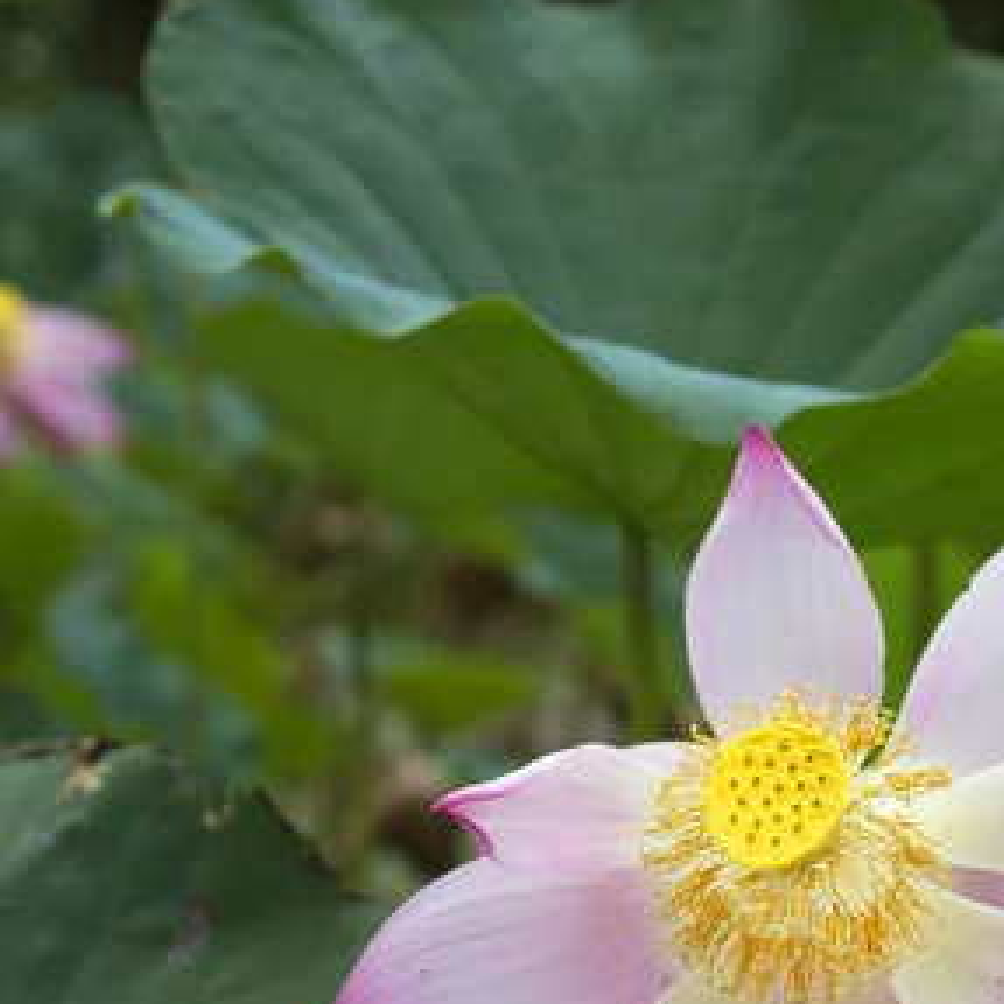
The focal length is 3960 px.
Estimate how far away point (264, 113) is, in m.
1.050
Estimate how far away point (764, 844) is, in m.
0.730
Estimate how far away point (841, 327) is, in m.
1.091
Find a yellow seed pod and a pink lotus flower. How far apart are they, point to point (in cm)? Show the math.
Yellow seed pod: at (778, 795), depth ~ 73.4 cm
Pink lotus flower: at (848, 921), depth ~ 73.1 cm
Difference in the image plane ~ 2.7 cm
Depth difference = 73.4 - 73.1 = 0.3 cm
Distance = sqrt(difference in the image plane**2 + depth difference**2) = sqrt(2.7**2 + 0.3**2) = 2.7 cm
